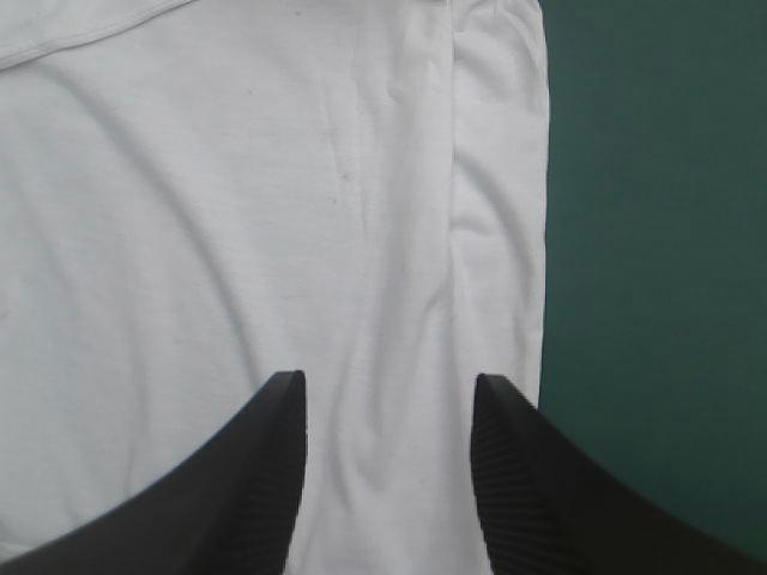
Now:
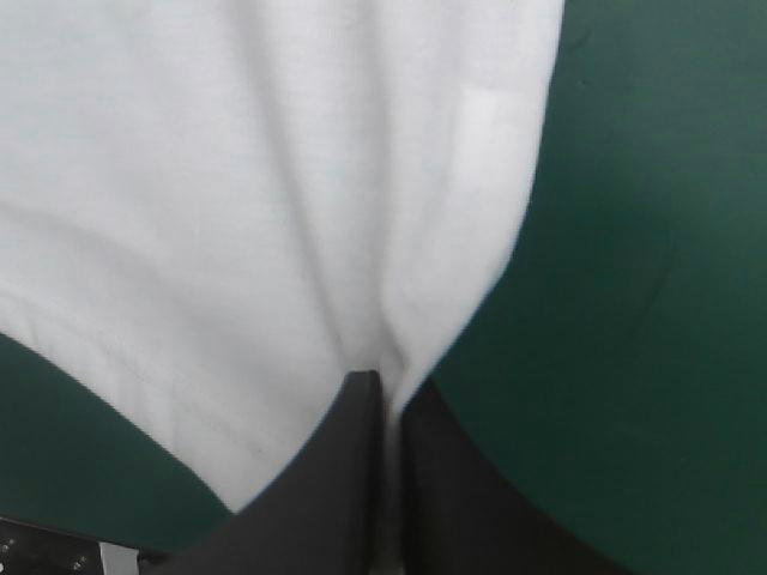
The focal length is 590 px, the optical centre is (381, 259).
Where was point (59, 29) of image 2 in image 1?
[170, 436]
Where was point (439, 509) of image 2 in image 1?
on the gripper
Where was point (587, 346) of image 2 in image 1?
out of view
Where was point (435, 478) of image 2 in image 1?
on the gripper
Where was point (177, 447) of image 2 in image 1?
out of view
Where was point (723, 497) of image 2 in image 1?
out of view
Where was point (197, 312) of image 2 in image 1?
out of view
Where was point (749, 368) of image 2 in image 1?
out of view
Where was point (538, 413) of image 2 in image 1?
out of view
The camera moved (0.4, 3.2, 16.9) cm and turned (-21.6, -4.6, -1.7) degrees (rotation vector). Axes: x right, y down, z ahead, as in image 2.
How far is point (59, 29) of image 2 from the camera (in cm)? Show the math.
Match in image 1: (170, 436)
Lens distortion: small
Without the rotation = (170, 436) rotated by (21.6, 4.6, 1.7) degrees = (227, 202)
Parallax in y = 202 - 29 = 173 px
Pixels from centre = 202 - 259 = -57 px
Depth = (focal length * move down - pixels from centre * move ahead) / parallax = (590 * 3.2 - (-57) * 16.9) / 173 = (1888 - (-963.3)) / 173 = 2851.3 / 173 = 16.5 cm
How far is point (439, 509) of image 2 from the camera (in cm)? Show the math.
Match in image 1: it moves with the camera, so can't triangulate
Depth by eye: about 7.2 cm
